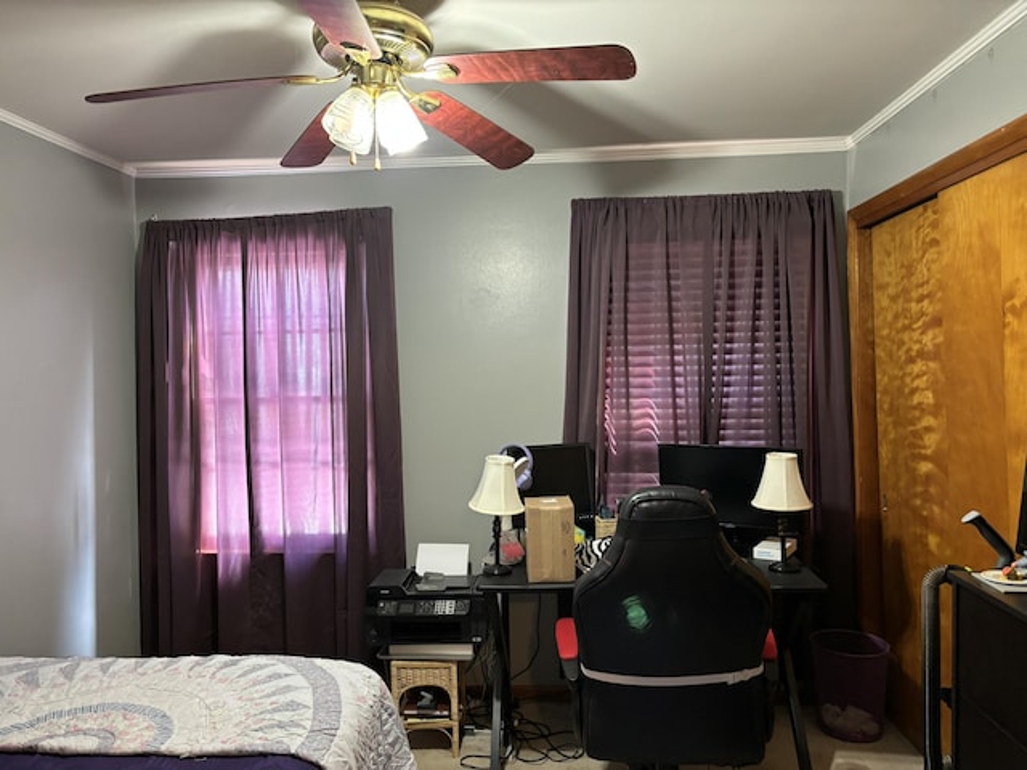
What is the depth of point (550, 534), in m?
2.695
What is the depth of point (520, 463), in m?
3.107
